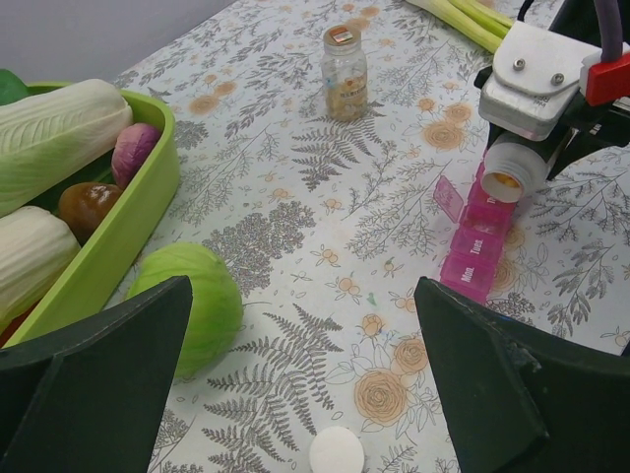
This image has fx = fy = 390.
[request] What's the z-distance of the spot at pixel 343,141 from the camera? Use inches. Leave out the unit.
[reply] 17.6
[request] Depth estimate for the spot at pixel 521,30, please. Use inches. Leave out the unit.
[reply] 7.9
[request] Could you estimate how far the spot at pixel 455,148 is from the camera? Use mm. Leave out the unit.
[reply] 417
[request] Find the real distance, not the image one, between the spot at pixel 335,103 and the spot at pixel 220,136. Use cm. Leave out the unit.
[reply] 14.7
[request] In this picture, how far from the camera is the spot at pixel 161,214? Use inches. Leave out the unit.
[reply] 16.3
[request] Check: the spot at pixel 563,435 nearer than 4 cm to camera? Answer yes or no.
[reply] no
